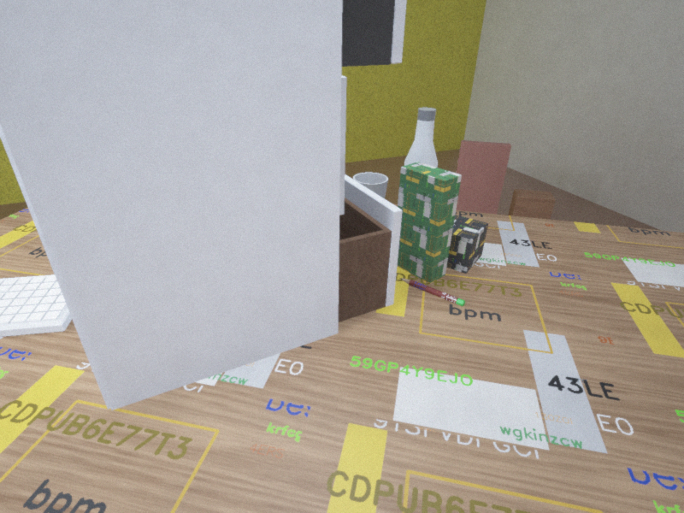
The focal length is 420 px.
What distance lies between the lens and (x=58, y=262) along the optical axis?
35.2 cm

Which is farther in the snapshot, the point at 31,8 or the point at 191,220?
the point at 191,220

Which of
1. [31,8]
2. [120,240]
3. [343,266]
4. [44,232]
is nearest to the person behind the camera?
[31,8]

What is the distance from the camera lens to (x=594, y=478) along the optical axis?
386 mm

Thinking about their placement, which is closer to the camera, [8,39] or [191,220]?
[8,39]

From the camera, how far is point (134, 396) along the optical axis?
44.9 cm

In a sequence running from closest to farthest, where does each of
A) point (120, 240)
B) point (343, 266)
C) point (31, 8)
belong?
point (31, 8), point (120, 240), point (343, 266)

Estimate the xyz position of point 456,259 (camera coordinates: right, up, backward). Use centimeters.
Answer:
(19.0, -0.5, -68.8)

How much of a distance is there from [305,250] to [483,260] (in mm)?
389

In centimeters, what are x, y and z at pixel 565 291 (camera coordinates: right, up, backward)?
(35.0, -5.4, -65.1)

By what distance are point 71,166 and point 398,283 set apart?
46.7cm

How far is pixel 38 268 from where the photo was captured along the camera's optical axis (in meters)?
0.686

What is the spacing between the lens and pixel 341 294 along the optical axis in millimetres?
544

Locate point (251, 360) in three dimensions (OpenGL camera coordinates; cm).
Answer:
(-11.0, -12.6, -50.5)

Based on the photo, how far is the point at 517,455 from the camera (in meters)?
0.405

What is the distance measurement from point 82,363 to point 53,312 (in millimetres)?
109

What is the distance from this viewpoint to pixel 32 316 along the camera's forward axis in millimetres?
550

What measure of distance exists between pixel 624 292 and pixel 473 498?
458 mm

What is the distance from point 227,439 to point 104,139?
29.8 cm

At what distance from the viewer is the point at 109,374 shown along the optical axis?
42.3 centimetres

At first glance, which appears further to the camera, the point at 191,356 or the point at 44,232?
the point at 191,356

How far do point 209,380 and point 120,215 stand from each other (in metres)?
0.221

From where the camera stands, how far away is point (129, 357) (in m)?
0.425
